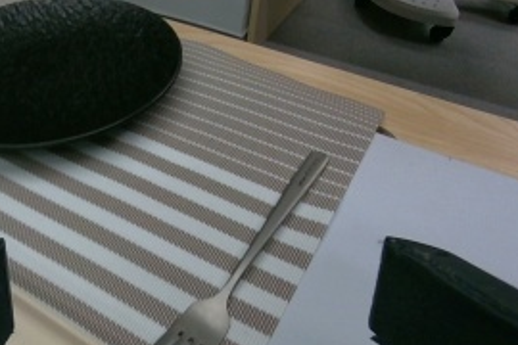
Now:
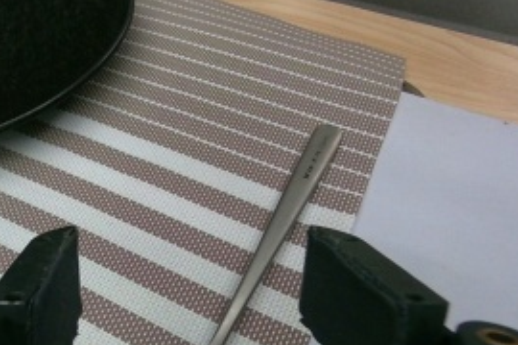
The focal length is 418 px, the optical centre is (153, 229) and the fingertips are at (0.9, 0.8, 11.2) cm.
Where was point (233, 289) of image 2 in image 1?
[242, 253]
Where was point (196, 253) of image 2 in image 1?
[217, 229]
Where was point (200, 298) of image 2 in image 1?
[218, 256]
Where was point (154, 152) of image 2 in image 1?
[191, 162]
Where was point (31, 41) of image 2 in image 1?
[104, 80]
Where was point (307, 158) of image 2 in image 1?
[302, 172]
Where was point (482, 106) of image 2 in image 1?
[441, 149]
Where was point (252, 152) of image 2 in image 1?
[262, 166]
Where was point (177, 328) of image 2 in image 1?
[203, 275]
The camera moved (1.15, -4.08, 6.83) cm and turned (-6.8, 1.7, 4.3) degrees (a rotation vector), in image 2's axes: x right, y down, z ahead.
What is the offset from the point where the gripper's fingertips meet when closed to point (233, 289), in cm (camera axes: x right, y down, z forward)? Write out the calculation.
Match in image 1: (242, 253)
Lens distortion: small
Without the rotation = (242, 253) rotated by (6.8, -1.7, -4.3) degrees = (229, 197)
Parallax in y = 197 − 289 = -92 px
Pixels from centre = 197 − 229 = -32 px
Depth = (focal length × move down − pixels from centre × move ahead) ÷ parallax = (418 × (-4.08) − (-32) × 6.83) ÷ (-92) = (-1705.44 − (-218.56)) ÷ (-92) = -1486.88 ÷ (-92) = 16.2 cm
Right of the camera = (x − centre x) × depth ÷ focal length = (233 − 153) × 16.2 ÷ 418 = 3.1 cm
Down from the camera = (y − centre y) × depth ÷ focal length = (289 − 229) × 16.2 ÷ 418 = 2.3 cm
Offset = (right, down, depth) − fingertips = (3.1, 2.3, 16.2) − (0.9, 0.8, 11.2) = (2.2, 1.5, 5.0) cm
Between the fingers? no
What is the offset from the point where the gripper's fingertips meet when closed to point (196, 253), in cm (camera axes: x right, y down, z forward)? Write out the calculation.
Match in image 1: (217, 229)
Lens distortion: small
Without the rotation = (217, 229) rotated by (6.8, -1.7, -4.3) degrees = (203, 175)
Parallax in y = 175 − 253 = -78 px
Pixels from centre = 175 − 229 = -54 px
Depth = (focal length × move down − pixels from centre × move ahead) ÷ parallax = (418 × (-4.08) − (-54) × 6.83) ÷ (-78) = (-1705.44 − (-368.82)) ÷ (-78) = -1336.62 ÷ (-78) = 17.1 cm
Right of the camera = (x − centre x) × depth ÷ focal length = (196 − 153) × 17.1 ÷ 418 = 1.8 cm
Down from the camera = (y − centre y) × depth ÷ focal length = (253 − 229) × 17.1 ÷ 418 = 1.0 cm
Offset = (right, down, depth) − fingertips = (1.8, 1.0, 17.1) − (0.9, 0.8, 11.2) = (0.9, 0.2, 5.9) cm
Between the fingers? no
